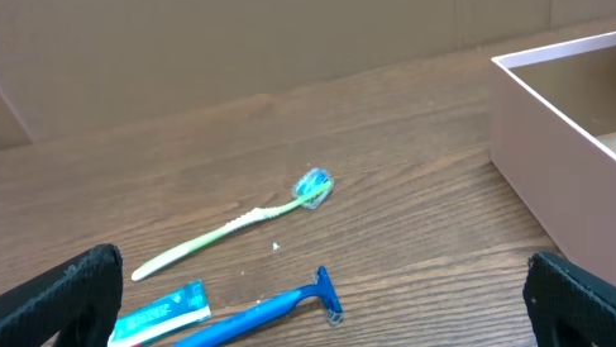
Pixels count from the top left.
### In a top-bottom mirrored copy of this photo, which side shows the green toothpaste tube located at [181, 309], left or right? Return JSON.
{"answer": "left"}

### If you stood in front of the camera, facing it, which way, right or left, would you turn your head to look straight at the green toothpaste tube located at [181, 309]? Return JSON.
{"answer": "right"}

